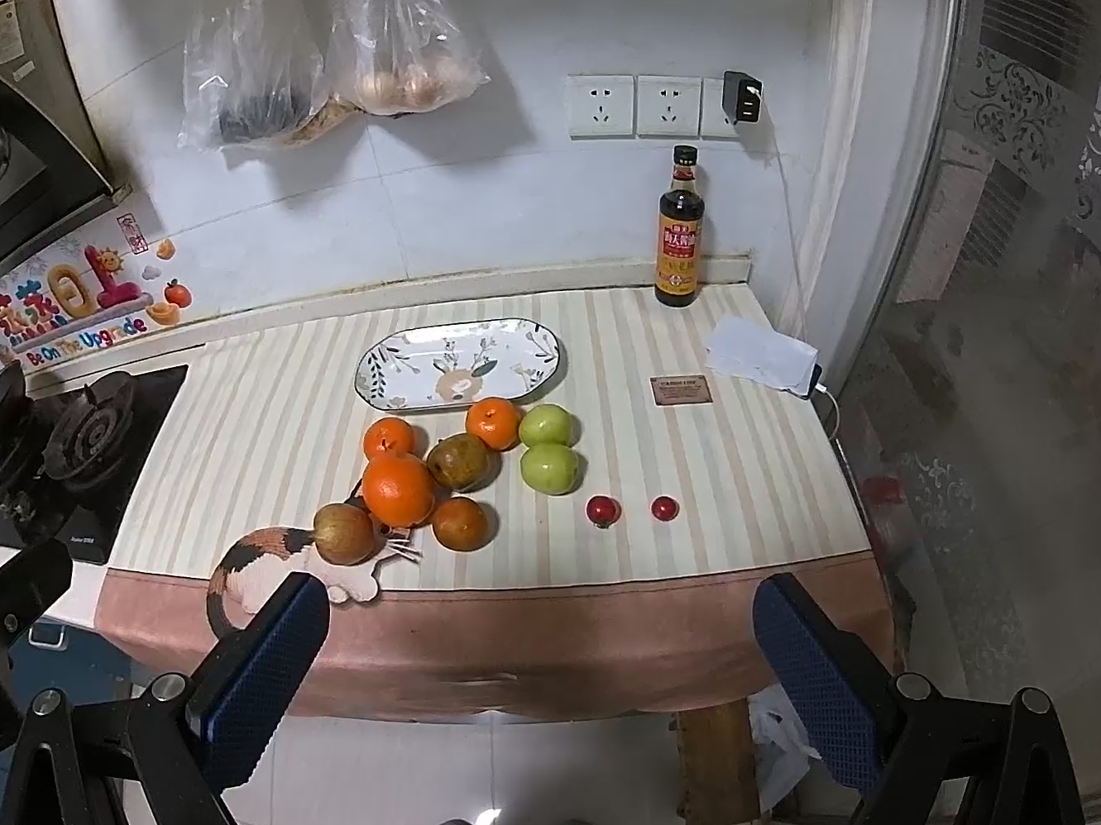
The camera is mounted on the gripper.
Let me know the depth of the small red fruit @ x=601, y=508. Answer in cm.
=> ~53.6 cm
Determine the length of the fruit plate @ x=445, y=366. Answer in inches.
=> ~11.4 in
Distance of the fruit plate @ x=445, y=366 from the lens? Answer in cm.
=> ~71.3 cm
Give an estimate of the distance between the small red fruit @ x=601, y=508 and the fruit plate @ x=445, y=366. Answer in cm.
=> ~31.7 cm
